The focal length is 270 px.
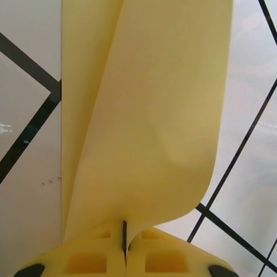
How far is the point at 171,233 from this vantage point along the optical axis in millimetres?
128

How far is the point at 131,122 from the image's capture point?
0.105 metres

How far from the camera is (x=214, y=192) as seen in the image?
14.2 cm

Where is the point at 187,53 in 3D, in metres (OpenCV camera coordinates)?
(0.021, -0.036, 0.114)

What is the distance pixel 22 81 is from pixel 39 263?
5.0cm

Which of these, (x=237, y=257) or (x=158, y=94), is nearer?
(x=158, y=94)

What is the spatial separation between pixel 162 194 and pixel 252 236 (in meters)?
0.095

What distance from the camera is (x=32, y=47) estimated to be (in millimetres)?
73

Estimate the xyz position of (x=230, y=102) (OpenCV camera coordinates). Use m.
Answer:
(0.046, -0.018, 0.135)

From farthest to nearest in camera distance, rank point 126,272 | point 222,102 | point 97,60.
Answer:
point 222,102
point 97,60
point 126,272

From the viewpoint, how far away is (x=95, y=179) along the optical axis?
101 millimetres

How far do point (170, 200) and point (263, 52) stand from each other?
3.63 inches

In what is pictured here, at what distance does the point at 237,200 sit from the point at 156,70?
0.095 meters

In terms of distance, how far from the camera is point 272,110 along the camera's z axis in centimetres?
16.1

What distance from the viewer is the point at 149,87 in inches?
4.19

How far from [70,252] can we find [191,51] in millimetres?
91

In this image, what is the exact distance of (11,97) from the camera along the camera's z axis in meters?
0.073

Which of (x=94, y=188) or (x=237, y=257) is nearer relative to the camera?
(x=94, y=188)

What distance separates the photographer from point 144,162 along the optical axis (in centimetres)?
11.3

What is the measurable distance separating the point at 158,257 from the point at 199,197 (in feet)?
0.212

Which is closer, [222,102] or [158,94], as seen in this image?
[158,94]

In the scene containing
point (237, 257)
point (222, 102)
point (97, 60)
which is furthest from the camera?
point (237, 257)

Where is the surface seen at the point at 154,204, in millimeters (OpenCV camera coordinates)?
(7, 30, 120)
